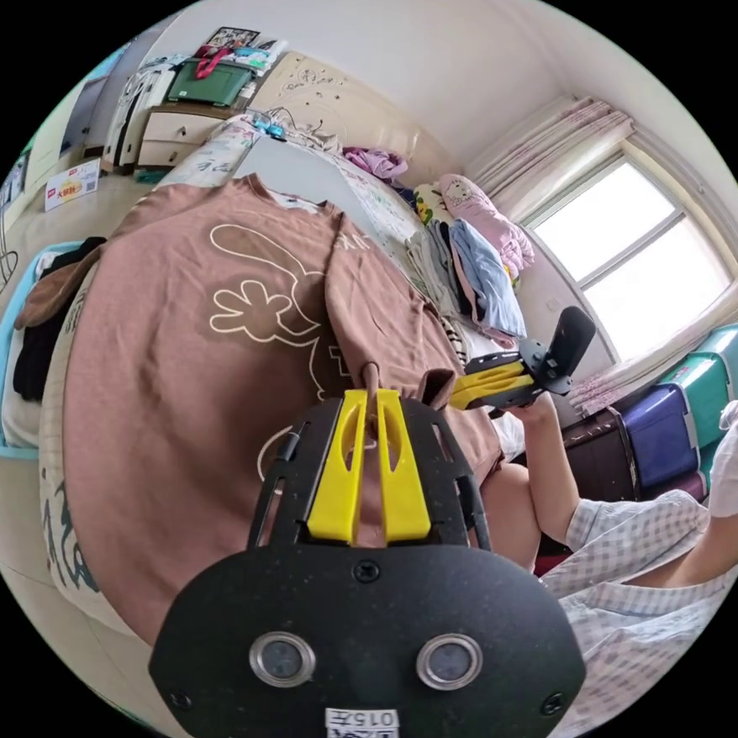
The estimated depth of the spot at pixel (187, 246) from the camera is 27.5 centimeters.
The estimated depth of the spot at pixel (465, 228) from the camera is 75.6 centimeters.
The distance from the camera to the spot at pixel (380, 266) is 58.7 centimeters.
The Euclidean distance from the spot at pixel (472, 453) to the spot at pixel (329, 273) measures 45.1 centimeters.
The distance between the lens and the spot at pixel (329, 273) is 42.2 centimeters.
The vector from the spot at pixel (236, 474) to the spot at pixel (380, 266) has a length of 56.3 centimeters.
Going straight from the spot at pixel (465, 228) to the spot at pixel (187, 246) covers 86.6 centimeters.
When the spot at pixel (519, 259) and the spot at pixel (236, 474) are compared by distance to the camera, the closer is the spot at pixel (236, 474).
